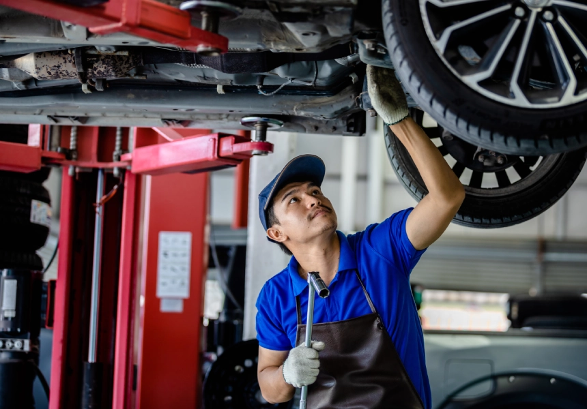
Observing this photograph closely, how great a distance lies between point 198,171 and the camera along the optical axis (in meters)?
2.73

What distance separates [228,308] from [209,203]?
3.30ft

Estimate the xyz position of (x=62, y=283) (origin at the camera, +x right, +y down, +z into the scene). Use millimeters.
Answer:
(-1101, 379, 2982)

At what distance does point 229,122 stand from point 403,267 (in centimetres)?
92

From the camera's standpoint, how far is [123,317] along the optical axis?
299cm

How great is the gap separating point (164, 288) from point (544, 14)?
2754mm

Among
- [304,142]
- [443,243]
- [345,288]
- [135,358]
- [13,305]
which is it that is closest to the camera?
[345,288]

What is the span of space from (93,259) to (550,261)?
8.35 metres

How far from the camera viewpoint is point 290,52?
1.71 metres

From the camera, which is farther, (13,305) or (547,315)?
(547,315)

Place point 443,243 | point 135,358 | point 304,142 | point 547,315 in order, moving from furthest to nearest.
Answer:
point 443,243 > point 304,142 > point 547,315 > point 135,358

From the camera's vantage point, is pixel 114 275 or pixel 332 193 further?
pixel 332 193

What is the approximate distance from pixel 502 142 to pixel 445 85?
178 millimetres

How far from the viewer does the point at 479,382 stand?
124 inches

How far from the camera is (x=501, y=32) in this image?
1.42m

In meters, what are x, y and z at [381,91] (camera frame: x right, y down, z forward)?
(0.24, -0.31, 1.71)

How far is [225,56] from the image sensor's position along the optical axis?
71.9 inches

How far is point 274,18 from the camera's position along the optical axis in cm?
146

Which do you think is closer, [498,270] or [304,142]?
[304,142]

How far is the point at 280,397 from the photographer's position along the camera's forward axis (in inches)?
82.6

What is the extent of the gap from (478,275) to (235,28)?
8973mm

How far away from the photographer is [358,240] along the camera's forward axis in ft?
7.04

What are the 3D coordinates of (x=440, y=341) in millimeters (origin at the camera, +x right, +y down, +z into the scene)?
(758, 709, 3227)
